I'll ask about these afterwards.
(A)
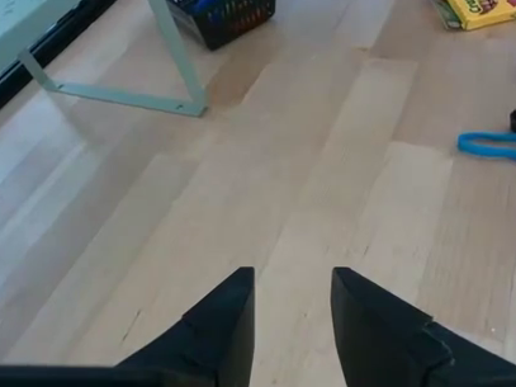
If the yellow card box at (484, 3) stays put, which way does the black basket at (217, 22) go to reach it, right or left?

Right

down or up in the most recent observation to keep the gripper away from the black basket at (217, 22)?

Down

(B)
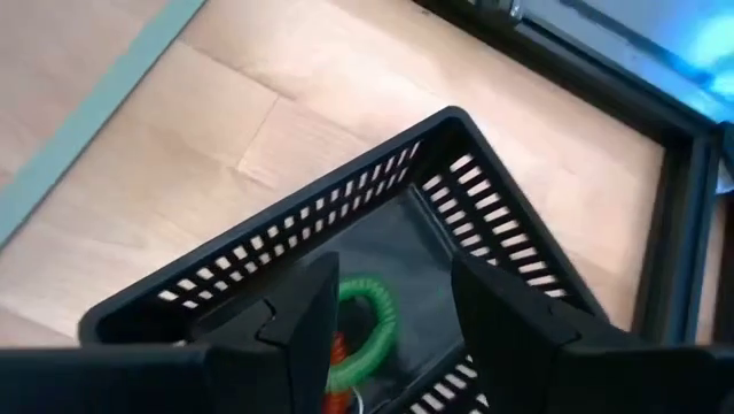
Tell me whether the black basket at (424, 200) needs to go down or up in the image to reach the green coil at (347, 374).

Down

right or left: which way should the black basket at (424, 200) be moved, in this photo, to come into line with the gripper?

Left

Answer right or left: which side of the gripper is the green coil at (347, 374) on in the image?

Left

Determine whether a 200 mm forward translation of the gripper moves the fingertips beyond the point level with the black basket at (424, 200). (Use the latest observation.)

Yes

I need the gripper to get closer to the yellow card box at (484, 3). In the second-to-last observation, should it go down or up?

Up

